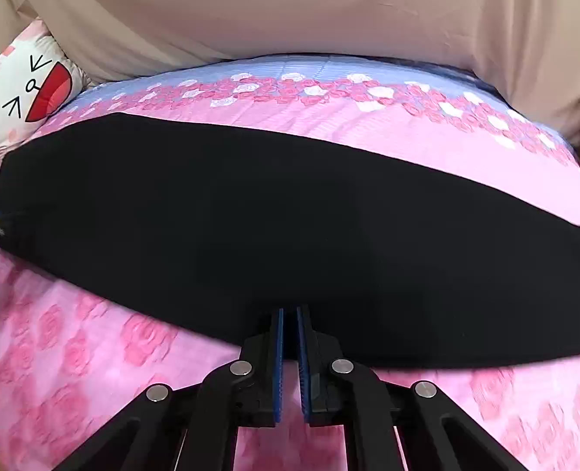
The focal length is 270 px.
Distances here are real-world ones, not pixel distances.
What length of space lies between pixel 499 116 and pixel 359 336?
416 mm

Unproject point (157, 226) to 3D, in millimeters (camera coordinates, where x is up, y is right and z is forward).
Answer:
(7, -88, 164)

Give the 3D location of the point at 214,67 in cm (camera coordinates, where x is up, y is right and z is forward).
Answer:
(33.1, -14.6, 43.9)

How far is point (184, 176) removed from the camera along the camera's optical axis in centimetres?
18.9

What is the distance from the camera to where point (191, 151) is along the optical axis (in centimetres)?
20.6

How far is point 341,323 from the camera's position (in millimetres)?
125

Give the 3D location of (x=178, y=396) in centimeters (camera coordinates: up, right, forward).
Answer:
(-4.8, -3.4, 6.5)

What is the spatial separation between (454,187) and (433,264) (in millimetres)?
77

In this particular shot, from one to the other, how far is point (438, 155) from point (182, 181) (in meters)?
0.229

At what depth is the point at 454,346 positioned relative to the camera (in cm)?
11.1

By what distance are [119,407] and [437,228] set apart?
0.215m

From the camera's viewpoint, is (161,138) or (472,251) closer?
(472,251)

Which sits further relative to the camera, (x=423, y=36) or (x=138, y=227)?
(x=423, y=36)

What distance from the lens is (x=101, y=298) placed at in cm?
14.2

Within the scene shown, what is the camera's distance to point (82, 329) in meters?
0.127

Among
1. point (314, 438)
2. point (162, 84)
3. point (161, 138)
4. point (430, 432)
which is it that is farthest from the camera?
point (162, 84)

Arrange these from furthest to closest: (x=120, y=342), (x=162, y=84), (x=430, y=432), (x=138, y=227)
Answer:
(x=162, y=84), (x=138, y=227), (x=120, y=342), (x=430, y=432)

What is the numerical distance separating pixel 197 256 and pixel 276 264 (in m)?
0.047

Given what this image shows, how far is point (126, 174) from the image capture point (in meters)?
0.196

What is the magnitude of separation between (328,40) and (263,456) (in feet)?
1.638

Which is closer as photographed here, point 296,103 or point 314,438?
point 314,438

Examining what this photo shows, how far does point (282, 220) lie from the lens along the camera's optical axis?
16.2cm

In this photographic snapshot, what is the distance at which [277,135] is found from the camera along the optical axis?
0.702 ft
